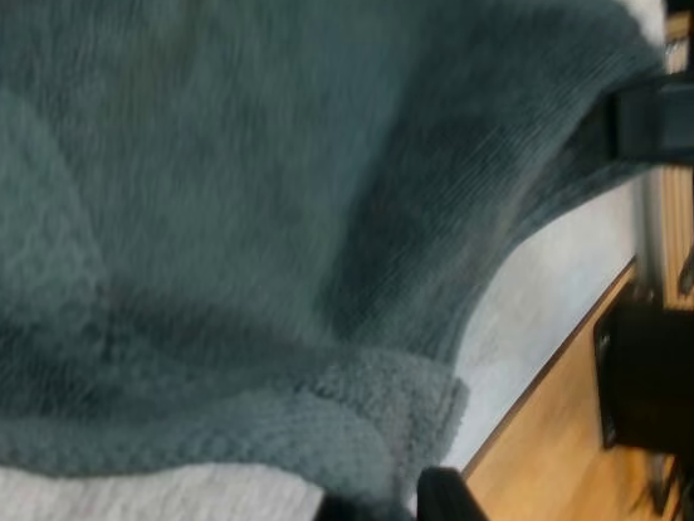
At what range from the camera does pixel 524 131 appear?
217 millimetres

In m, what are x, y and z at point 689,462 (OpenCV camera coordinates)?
(0.209, 0.123, 0.467)

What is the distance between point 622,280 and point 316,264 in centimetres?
35.4

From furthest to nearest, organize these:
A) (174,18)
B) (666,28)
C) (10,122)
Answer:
(666,28)
(174,18)
(10,122)

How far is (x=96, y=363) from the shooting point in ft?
0.493

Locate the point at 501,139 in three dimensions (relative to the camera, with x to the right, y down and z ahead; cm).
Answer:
(4.4, -3.4, 21.8)

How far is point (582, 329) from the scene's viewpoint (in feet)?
1.512

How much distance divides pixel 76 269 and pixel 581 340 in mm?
368

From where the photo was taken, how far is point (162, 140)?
17.0cm

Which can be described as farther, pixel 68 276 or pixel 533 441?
pixel 533 441

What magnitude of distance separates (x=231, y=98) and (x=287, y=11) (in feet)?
0.109

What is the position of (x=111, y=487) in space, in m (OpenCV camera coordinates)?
(-0.058, 0.056, 0.190)

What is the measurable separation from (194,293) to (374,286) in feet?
0.208

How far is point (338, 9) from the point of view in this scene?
222mm

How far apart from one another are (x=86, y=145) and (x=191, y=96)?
0.031m

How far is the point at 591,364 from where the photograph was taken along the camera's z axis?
0.473 meters

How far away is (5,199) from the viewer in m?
0.139

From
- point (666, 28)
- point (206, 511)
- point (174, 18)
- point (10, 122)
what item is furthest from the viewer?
point (666, 28)

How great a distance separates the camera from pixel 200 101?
0.587ft

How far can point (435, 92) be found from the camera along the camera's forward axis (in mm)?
241

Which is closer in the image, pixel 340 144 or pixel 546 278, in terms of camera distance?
pixel 340 144

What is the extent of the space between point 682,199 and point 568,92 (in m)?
0.334

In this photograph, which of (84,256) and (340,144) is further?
(340,144)
